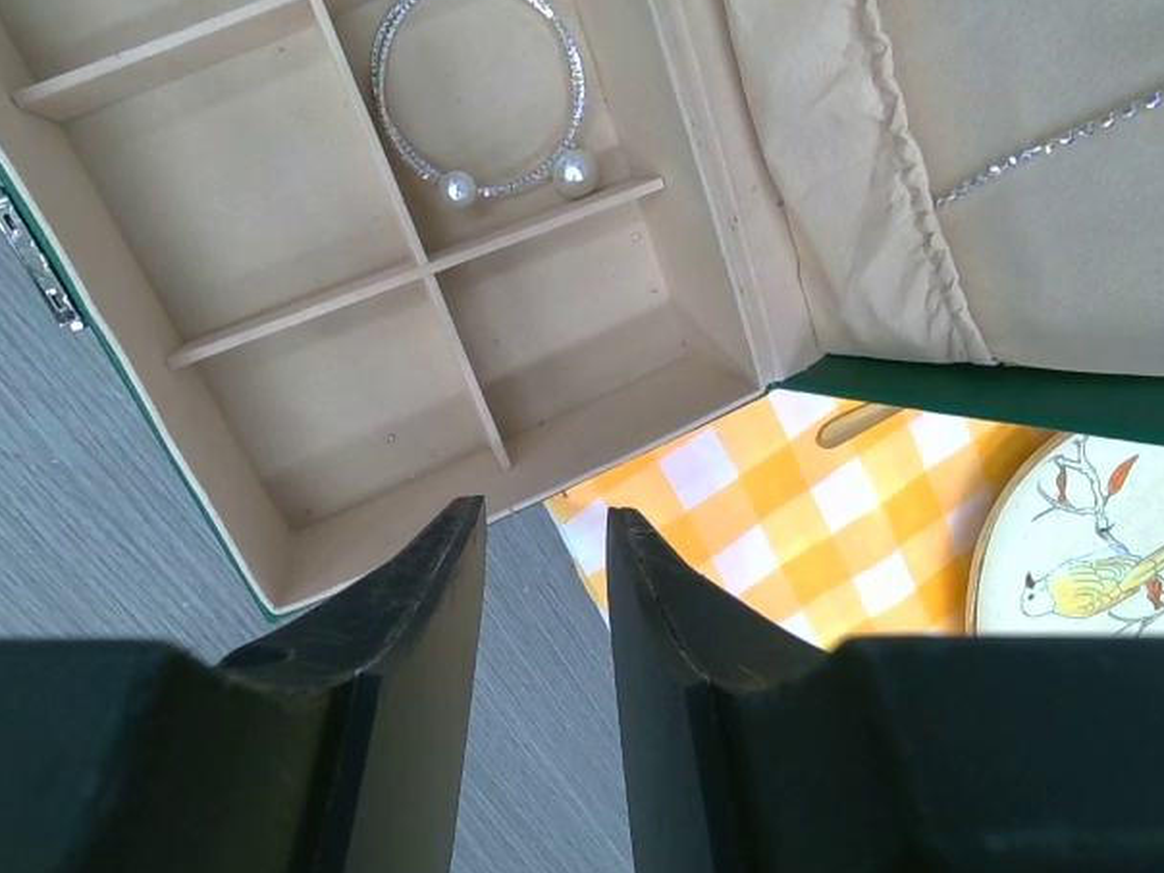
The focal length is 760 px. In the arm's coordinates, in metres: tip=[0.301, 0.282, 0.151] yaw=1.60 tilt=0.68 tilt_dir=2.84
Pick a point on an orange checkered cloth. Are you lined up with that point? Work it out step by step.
Orange checkered cloth: at (843, 542)
Where the gripper would land if it went straight down: (457, 401)
Gap right in the image ≈ 0.168 m
Gap up in the image ≈ -0.071 m
Image right, in the arm's axes = (cos(yaw), sin(yaw)) = (cos(1.60), sin(1.60)) = (-0.029, 1.000)
Image up, in the arm's axes = (-sin(yaw), cos(yaw)) = (-1.000, -0.029)
Move = gap right × image right + gap up × image up = 0.168 × (-0.029, 1.000) + (-0.071) × (-1.000, -0.029) = (0.066, 0.170) m
Goal = tip + move = (0.301, 0.282) + (0.066, 0.170) = (0.367, 0.452) m
Distance to move = √(0.066² + 0.170²) = 0.182 m
Lined up (within 0.02 m)? 0.182 ≥ 0.02, so no
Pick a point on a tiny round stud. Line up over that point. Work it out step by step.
Tiny round stud: at (577, 170)
Where the gripper would land if it went straight down: (457, 401)
Gap right in the image ≈ 0.039 m
Gap up in the image ≈ 0.078 m
Image right, in the arm's axes = (cos(yaw), sin(yaw)) = (cos(1.60), sin(1.60)) = (-0.029, 1.000)
Image up, in the arm's axes = (-sin(yaw), cos(yaw)) = (-1.000, -0.029)
Move = gap right × image right + gap up × image up = 0.039 × (-0.029, 1.000) + 0.078 × (-1.000, -0.029) = (-0.079, 0.037) m
Goal = tip + move = (0.301, 0.282) + (-0.079, 0.037) = (0.222, 0.319) m
Distance to move = √((-0.079)² + 0.037²) = 0.087 m
Lined up already (within 0.02 m)? 0.087 ≥ 0.02, so no
